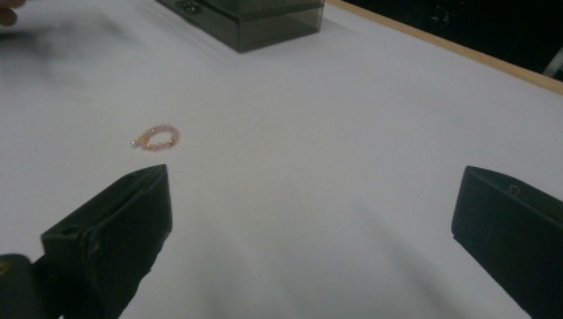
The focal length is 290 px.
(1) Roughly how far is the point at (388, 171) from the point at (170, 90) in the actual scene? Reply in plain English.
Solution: Around 200 millimeters, point to point.
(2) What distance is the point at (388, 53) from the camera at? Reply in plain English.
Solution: Around 357 millimeters.
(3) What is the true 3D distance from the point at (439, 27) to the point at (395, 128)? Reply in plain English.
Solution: About 1687 millimeters.
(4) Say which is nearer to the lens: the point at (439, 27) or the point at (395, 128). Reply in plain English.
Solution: The point at (395, 128) is nearer.
